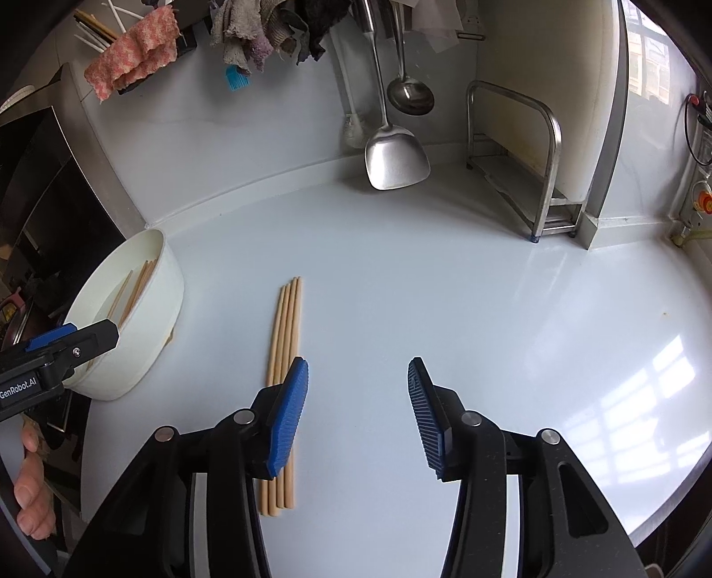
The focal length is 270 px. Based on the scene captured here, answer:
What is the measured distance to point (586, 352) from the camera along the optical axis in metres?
0.189

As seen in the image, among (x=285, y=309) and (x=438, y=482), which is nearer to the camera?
(x=438, y=482)

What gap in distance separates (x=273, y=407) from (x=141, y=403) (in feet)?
0.972

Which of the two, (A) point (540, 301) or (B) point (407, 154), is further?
(B) point (407, 154)

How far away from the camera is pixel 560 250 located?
0.879ft

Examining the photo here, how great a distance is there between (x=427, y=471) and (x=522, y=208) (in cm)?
31.5

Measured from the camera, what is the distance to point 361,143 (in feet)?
1.299

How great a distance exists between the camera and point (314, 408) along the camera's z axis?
0.214m

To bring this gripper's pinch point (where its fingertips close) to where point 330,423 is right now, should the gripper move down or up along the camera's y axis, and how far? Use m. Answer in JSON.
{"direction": "down", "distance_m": 0.062}

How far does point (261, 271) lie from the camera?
33.7 cm

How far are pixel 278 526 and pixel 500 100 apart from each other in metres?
0.522

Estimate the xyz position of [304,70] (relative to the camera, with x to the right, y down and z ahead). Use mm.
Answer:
(-83, -352, 303)

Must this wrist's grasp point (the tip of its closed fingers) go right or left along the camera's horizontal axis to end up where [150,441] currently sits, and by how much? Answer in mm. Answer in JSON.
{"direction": "left", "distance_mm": 64}

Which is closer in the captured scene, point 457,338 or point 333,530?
point 333,530

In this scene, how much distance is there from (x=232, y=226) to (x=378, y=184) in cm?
25.7

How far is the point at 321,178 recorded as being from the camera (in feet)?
1.469

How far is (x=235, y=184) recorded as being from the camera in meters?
0.441

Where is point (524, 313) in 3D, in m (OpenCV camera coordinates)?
(0.160, 0.012, 0.230)

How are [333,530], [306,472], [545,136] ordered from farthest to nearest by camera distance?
[545,136]
[306,472]
[333,530]

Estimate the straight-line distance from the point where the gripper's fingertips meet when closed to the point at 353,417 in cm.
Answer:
9.4

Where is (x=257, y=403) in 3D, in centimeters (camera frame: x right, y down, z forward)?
(-3.5, 3.5, 8.5)

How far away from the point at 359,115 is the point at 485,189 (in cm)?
23.1

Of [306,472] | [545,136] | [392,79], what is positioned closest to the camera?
[306,472]

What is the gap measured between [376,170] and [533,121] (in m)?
0.231

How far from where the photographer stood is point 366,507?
15.7 cm

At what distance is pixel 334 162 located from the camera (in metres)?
0.428

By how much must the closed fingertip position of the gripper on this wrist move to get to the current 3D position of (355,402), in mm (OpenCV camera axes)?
(-3, 46, 84)
